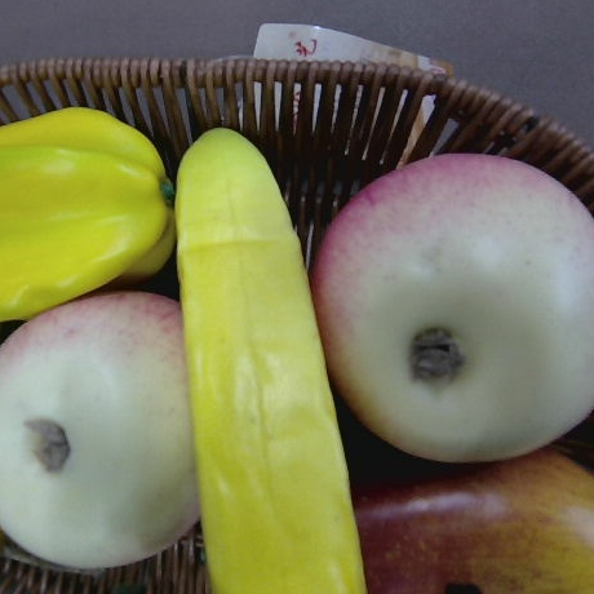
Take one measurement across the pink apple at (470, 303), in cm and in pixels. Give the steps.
Actual size: about 7.7 cm
Endpoints: (438, 157), (504, 457)
Apparent size = sqrt((504 - 438)^2 + (457 - 157)^2) = 307 px
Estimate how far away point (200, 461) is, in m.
0.132
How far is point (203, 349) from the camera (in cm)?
13.9
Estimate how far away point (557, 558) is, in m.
0.151
